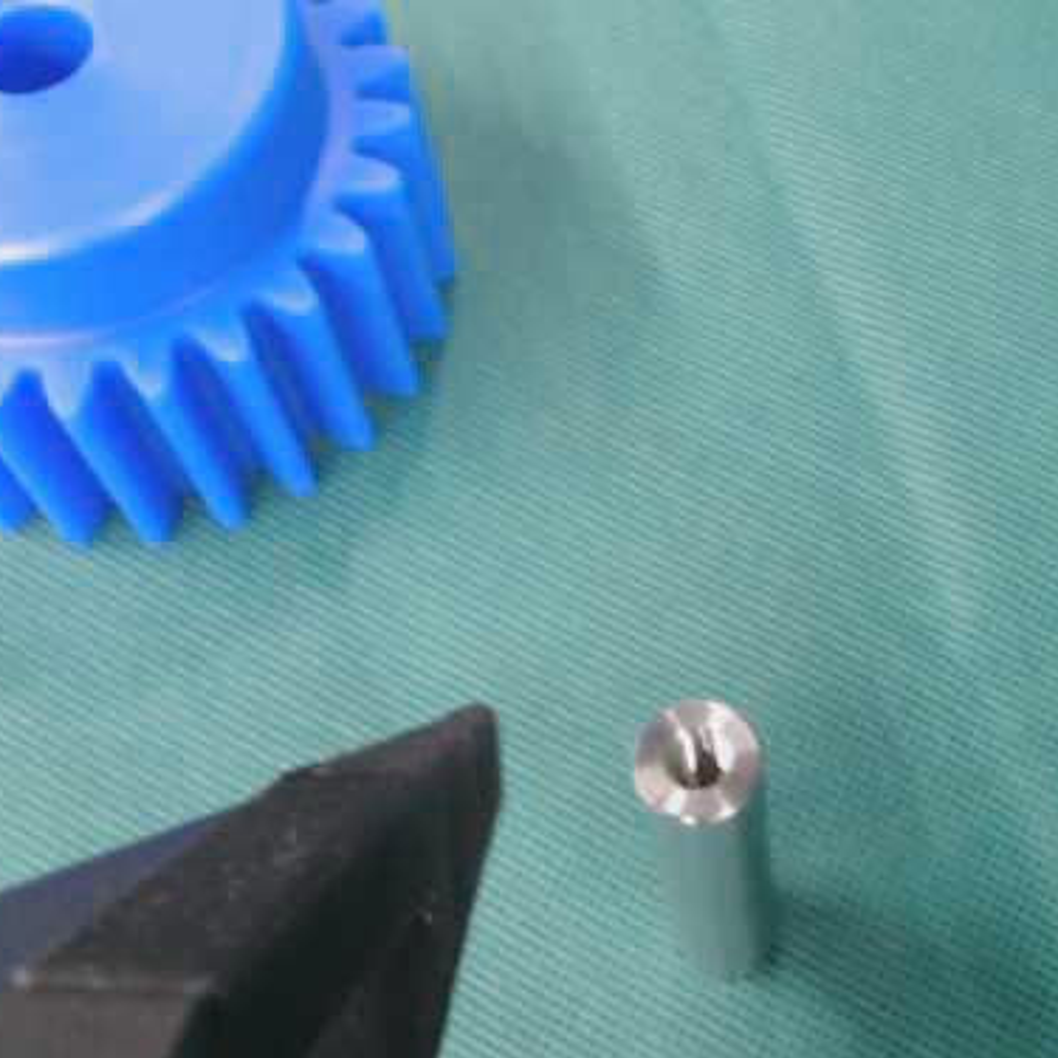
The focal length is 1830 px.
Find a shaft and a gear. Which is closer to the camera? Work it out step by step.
Shaft: at (706, 830), depth: about 16.4 cm
Gear: at (170, 255), depth: about 20.1 cm
Compare the depths: 16.4 < 20.1
Closer to the camera: shaft
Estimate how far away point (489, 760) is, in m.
0.155
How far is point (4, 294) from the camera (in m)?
0.198
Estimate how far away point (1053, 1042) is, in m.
0.200
